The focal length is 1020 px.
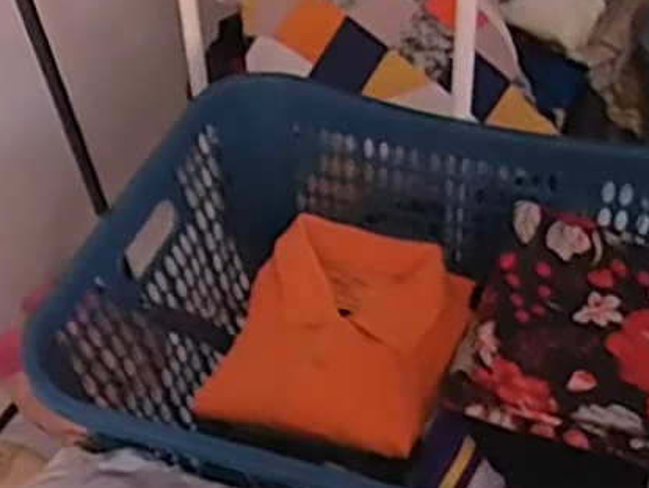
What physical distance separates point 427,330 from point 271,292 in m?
0.17

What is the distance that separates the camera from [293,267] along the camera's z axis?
1052 millimetres

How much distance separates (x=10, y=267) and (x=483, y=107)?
686mm

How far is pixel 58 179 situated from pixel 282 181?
16.43 inches

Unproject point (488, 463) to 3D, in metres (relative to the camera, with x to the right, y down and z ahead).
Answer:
(0.139, 0.186, 0.848)

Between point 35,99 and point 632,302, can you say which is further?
point 35,99

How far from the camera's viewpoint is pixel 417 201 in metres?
1.05

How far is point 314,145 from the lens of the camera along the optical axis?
3.425 ft

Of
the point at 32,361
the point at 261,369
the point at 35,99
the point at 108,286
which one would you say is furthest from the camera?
the point at 35,99

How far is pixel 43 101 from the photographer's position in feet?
4.28

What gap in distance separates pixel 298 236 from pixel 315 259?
1.39 inches

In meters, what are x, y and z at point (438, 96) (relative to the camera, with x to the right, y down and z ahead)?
(0.129, -0.167, 1.162)

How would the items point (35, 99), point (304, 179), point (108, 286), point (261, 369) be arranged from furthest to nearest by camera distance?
point (35, 99)
point (304, 179)
point (261, 369)
point (108, 286)

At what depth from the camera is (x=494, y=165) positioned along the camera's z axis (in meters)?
0.98

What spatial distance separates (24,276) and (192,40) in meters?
0.51

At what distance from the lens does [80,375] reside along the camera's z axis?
2.770 ft

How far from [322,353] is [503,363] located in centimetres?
19.0

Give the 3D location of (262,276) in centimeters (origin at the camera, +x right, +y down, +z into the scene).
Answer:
(-6.4, 3.5, 106.2)

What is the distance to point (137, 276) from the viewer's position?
915 millimetres

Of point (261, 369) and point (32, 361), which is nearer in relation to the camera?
point (32, 361)

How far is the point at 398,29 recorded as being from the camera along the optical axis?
1.18m

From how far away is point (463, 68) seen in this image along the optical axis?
0.94 meters

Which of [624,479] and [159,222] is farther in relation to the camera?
[159,222]
